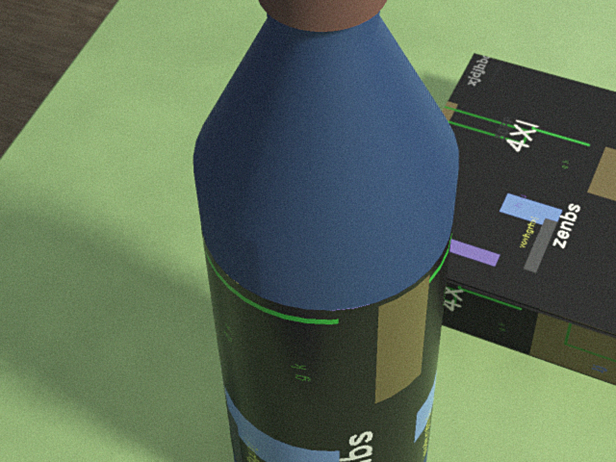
The depth of the point at (581, 367) is 434 mm.
From the lens, the point at (2, 305) is about 464 mm away.
From where the picture was taken, the point at (591, 272) is about 432 mm away.
In the real scene, the point at (581, 367) and the point at (2, 305) are separated by 226 mm, point to point.
The image puts the point at (213, 341) at a depth of 451 mm.
